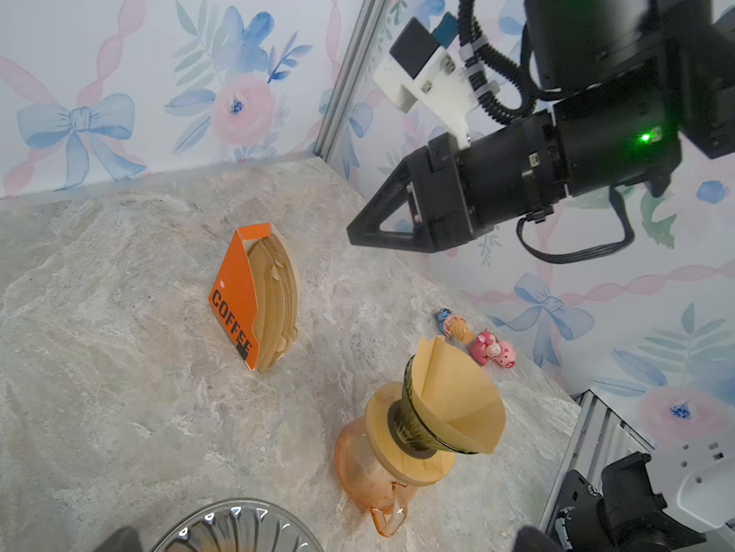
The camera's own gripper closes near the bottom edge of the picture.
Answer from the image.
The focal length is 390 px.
Distance from the claw tips to the orange carafe at (368, 467) is estimated at 32.4 cm.
